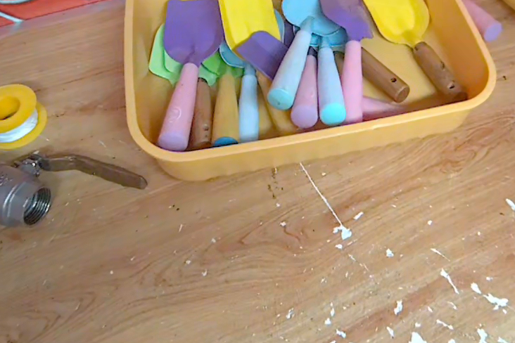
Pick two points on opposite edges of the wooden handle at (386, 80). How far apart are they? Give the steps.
True size ≈ 6.6 cm
Edge pixels: (361, 59), (406, 97)
Size in the image = √((406 - 361)² + (97 - 59)²) = 59 px
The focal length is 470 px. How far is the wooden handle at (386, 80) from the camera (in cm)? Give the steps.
Distance = focal length × true size / size in the image = 470 × 6.6 / 59 = 52.6 cm
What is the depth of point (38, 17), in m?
0.580
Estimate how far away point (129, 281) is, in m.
0.403
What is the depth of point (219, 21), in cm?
53.2
